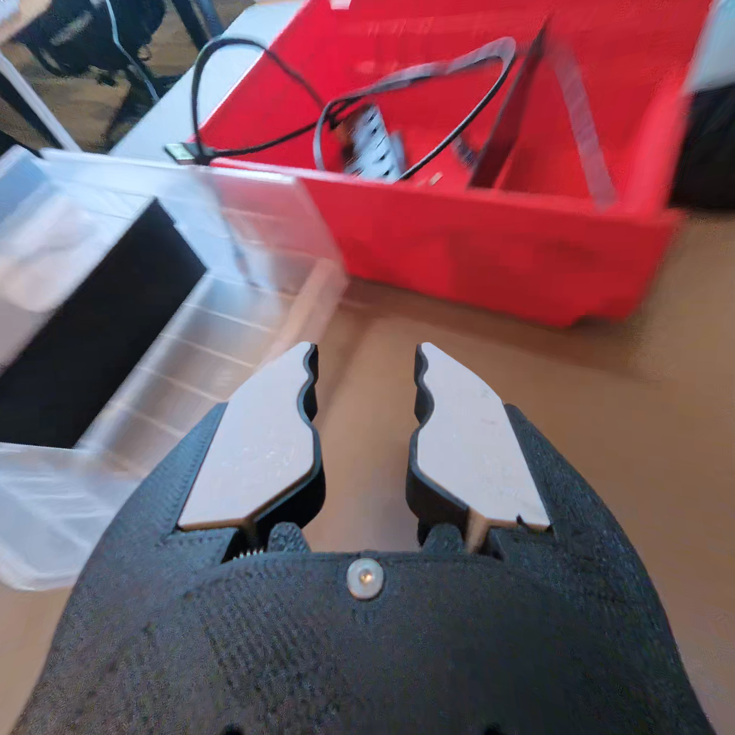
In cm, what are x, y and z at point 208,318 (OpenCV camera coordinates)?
(-14.6, -4.5, 28.3)

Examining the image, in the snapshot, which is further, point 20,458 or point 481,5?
point 481,5

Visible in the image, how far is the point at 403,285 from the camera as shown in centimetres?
24.7

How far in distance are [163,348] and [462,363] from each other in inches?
10.21

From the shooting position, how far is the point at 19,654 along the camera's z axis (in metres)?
0.196

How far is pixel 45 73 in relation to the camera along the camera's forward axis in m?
2.575

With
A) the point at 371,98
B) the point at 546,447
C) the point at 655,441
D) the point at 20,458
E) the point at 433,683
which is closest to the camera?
the point at 433,683

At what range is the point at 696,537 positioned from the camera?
0.162 metres

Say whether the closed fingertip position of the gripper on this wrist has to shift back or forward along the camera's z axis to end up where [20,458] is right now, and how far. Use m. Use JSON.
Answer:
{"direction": "forward", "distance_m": 0.058}

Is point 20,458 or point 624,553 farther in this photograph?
point 20,458

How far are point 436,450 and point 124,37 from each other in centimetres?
248.6

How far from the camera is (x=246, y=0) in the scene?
2418 millimetres

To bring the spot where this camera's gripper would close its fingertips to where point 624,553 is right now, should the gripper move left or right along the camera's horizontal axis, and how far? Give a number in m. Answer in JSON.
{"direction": "right", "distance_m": 0.048}

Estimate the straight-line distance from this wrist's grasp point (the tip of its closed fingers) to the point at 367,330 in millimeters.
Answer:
105

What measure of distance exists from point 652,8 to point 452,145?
144 millimetres

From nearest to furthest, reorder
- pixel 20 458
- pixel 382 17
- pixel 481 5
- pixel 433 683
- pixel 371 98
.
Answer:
pixel 433 683, pixel 20 458, pixel 481 5, pixel 382 17, pixel 371 98

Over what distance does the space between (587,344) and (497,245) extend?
0.336ft

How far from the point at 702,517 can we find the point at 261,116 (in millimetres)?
395

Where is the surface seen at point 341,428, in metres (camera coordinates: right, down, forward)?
(-0.019, 0.044, 0.220)

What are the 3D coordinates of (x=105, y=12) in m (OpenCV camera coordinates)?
(-1.237, -1.678, 1.456)

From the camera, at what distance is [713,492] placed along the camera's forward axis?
0.550ft

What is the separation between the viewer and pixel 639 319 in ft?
0.690

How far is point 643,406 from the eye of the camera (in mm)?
190

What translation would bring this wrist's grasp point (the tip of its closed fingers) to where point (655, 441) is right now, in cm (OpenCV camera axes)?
(17.0, 5.3, 3.8)

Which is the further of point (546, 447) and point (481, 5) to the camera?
point (481, 5)

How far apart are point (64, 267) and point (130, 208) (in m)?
0.159

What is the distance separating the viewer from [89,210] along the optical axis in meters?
0.306
